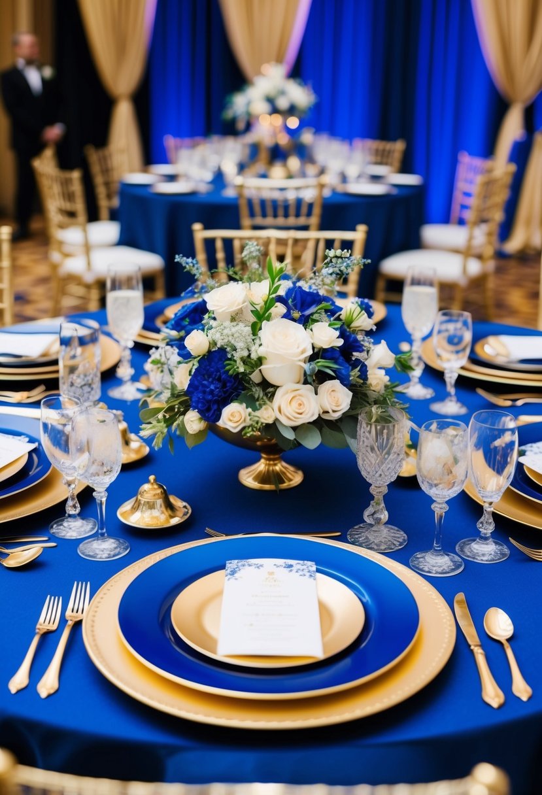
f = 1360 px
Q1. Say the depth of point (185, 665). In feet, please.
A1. 3.9 ft

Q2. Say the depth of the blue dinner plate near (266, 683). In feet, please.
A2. 3.9 ft

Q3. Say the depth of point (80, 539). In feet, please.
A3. 4.7 ft

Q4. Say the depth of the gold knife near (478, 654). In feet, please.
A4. 4.1 ft

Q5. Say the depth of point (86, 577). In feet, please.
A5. 4.5 ft

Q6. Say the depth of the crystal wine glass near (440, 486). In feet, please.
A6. 4.5 ft

